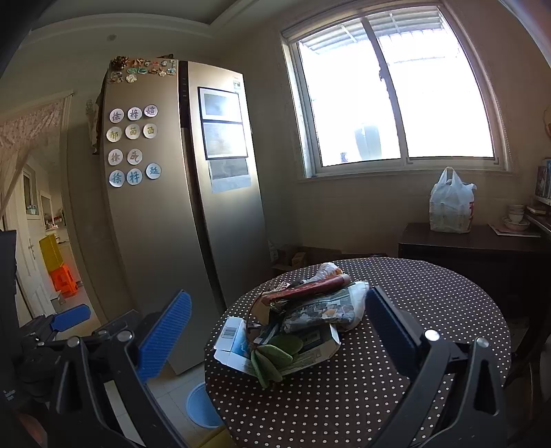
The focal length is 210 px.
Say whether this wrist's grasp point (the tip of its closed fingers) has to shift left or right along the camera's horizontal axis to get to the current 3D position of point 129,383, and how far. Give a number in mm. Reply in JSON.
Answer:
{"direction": "left", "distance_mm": 45}

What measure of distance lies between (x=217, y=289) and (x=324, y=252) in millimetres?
846

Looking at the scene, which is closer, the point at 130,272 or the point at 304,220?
the point at 130,272

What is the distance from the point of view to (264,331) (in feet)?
0.922

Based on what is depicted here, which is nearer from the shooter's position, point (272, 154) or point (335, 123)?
point (335, 123)

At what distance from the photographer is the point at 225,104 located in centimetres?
104.7

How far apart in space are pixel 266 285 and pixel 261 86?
5.613 feet

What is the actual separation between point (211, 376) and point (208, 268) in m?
0.872

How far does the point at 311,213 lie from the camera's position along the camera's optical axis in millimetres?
1574

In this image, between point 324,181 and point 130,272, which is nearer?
point 130,272

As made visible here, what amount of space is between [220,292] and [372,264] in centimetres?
86.8

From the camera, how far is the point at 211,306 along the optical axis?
3.515 feet

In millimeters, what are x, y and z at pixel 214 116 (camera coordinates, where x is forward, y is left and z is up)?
(996, 347, 627)

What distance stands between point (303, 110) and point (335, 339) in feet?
5.474

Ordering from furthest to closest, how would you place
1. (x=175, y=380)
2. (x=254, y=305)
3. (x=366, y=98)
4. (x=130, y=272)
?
(x=366, y=98) > (x=175, y=380) > (x=130, y=272) > (x=254, y=305)

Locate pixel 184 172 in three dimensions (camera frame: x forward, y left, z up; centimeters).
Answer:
(89.1, 43.3, 27.5)

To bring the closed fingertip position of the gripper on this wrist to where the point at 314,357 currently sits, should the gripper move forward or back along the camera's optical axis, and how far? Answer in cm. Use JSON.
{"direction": "forward", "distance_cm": 8.9}

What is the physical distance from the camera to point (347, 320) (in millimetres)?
246

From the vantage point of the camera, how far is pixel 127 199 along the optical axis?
0.690 meters

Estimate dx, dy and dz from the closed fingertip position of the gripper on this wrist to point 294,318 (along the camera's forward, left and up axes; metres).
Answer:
(0.143, -0.022, -0.082)

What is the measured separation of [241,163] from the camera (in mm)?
1188

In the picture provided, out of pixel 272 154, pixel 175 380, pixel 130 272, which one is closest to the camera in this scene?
pixel 130 272

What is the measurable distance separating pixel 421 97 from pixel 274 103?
1.124 meters

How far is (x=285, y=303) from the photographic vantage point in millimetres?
326

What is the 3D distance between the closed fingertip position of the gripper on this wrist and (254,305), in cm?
20.7

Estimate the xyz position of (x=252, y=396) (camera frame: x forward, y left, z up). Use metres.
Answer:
(0.195, 0.030, -0.197)

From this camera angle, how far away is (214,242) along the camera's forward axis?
1072mm
